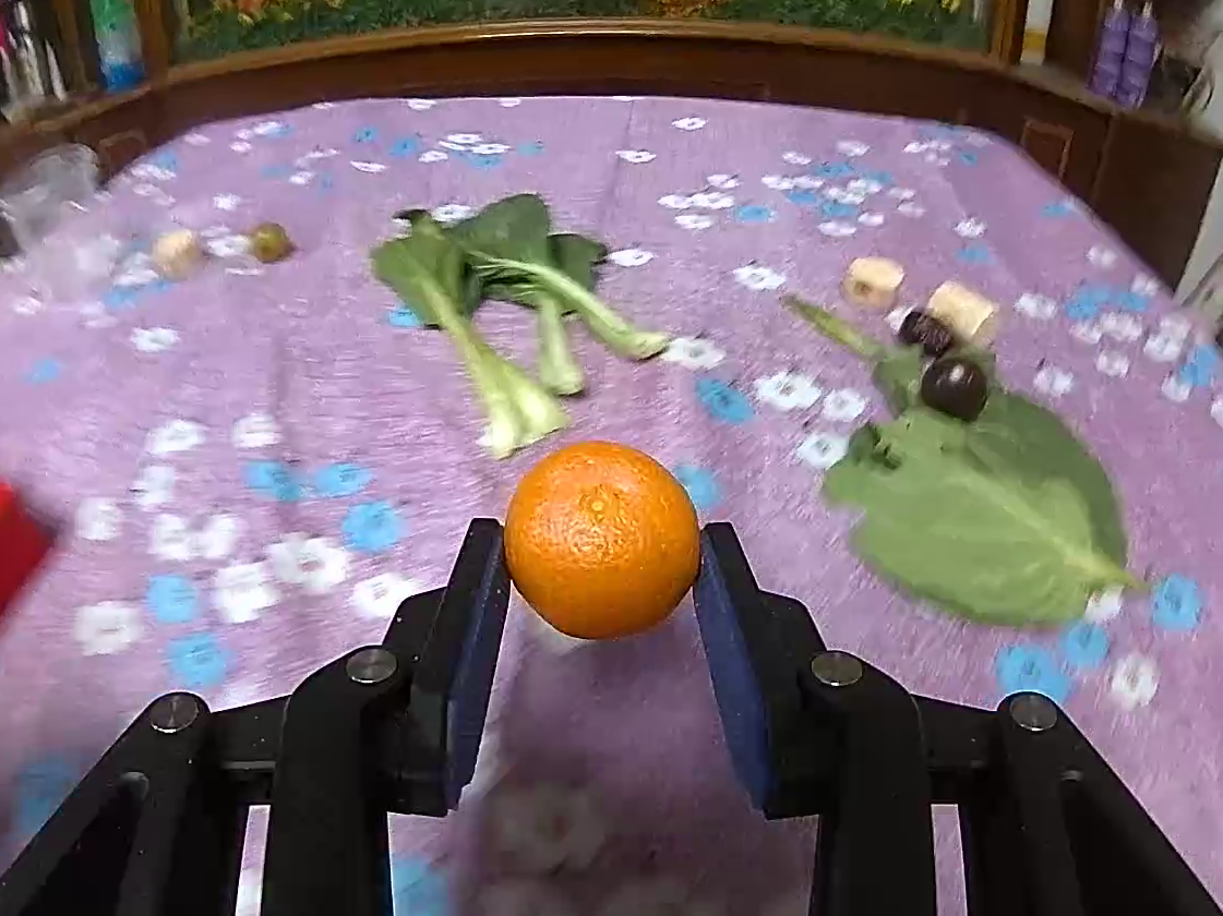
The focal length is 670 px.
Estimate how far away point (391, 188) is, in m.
0.438
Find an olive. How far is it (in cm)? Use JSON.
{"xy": [952, 382], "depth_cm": 23.6}
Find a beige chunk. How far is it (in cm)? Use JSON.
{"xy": [952, 303], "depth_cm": 27.8}
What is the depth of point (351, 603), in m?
0.185
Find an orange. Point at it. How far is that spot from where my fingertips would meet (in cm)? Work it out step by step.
Where the fingertips would meet: pixel (599, 548), depth: about 12.9 cm
Orange: pixel (601, 529), depth: about 10.4 cm
Forward = object depth - fingertip depth = 10.4 - 12.9 = -2.5 cm
Right of the fingertips: about 0.0 cm
Down from the fingertips: about -1.0 cm
Total distance = sqrt(forward^2 + right^2 + down^2) = sqrt((-2.5)^2 + 0.0^2 + (-1.0)^2) = 2.7 cm
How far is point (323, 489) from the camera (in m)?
0.221
